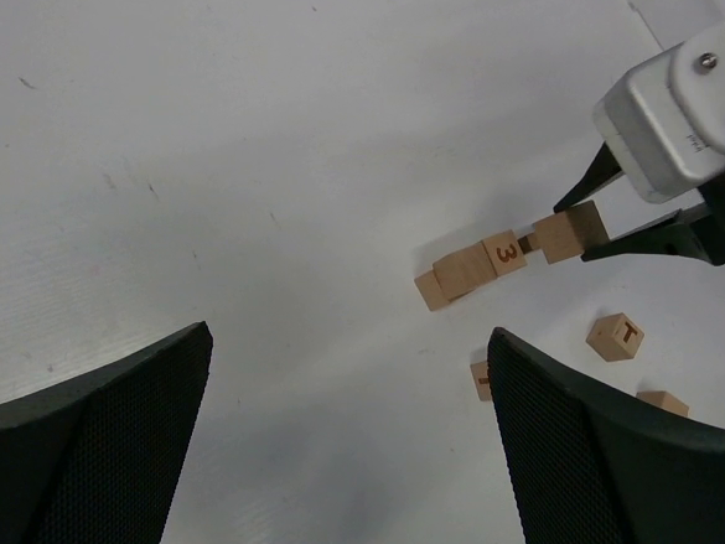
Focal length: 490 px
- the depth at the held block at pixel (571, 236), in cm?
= 30.0
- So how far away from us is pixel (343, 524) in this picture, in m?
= 0.325
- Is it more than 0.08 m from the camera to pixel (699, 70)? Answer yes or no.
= Yes.
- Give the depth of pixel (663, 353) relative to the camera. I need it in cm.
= 46.8
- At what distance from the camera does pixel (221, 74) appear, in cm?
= 38.5
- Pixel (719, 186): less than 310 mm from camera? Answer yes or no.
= Yes.
